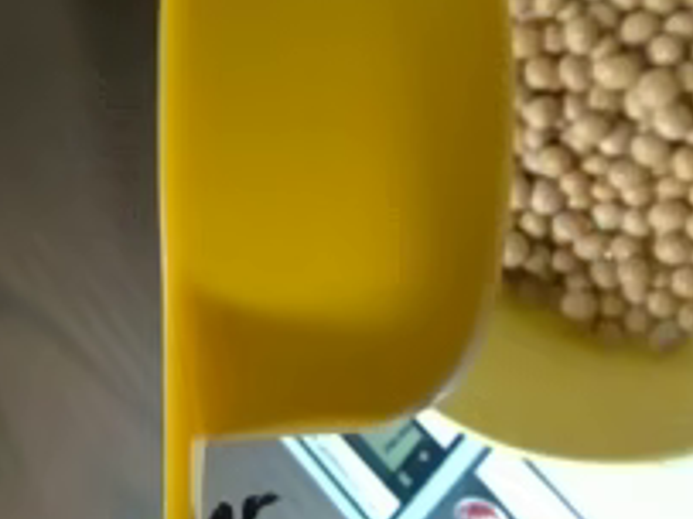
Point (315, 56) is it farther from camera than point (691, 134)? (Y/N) N
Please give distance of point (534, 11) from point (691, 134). Around 3.8cm
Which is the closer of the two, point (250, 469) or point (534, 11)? Point (534, 11)
